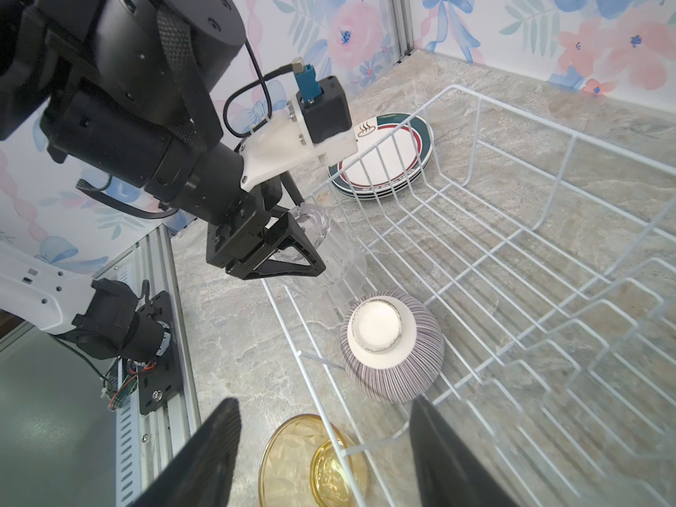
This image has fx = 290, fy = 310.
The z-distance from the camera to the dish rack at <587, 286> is 29.8cm.
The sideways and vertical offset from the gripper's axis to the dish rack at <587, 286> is 27.6cm right and 7.8cm down.
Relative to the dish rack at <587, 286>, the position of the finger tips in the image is lower.
